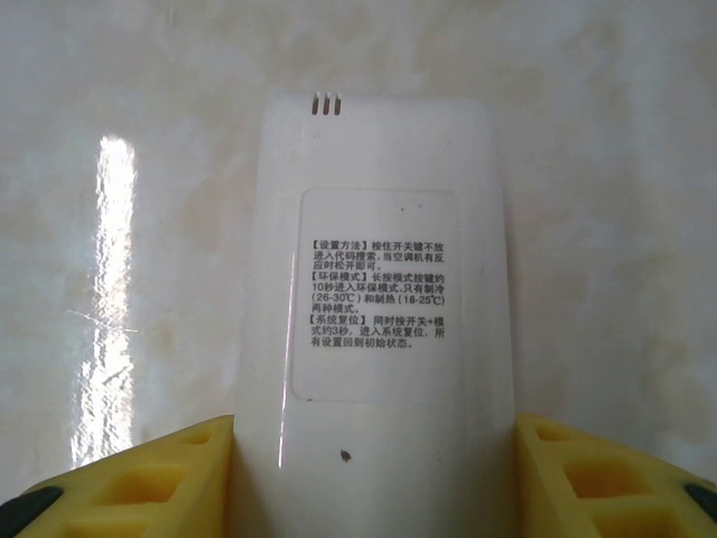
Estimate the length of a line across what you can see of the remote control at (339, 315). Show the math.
Actual size ≈ 5.0 cm
Edges: (247, 315), (509, 315)
Size in pixels = 509 − 247 = 262 px
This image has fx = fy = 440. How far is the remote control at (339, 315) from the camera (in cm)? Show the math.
Distance = focal length × actual size / size in pixels = 440 × 5.0 / 262 = 8.4 cm
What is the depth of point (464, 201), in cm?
8.8
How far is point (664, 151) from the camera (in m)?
0.178
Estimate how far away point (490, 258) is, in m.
0.086
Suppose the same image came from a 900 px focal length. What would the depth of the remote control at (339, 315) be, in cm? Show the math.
Distance = focal length × actual size / size in pixels = 900 × 5.0 / 262 = 17.2 cm
